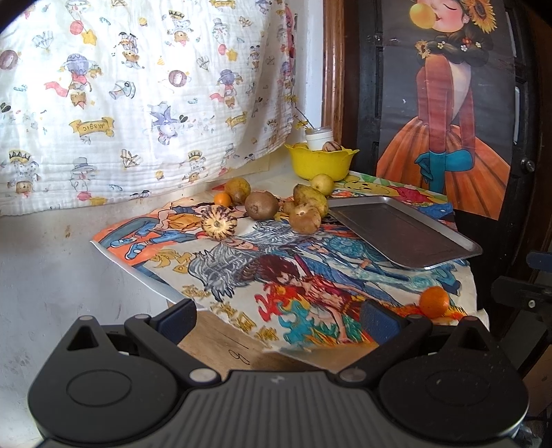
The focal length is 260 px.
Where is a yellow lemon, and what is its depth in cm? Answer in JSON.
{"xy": [323, 183], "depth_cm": 56.5}
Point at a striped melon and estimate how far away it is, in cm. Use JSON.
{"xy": [218, 222], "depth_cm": 34.6}
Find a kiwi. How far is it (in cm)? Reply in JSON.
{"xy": [261, 206], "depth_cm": 41.2}
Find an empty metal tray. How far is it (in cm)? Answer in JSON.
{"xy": [400, 234], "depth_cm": 39.5}
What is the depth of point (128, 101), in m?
0.297
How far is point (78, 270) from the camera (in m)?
0.324
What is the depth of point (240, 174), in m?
0.627
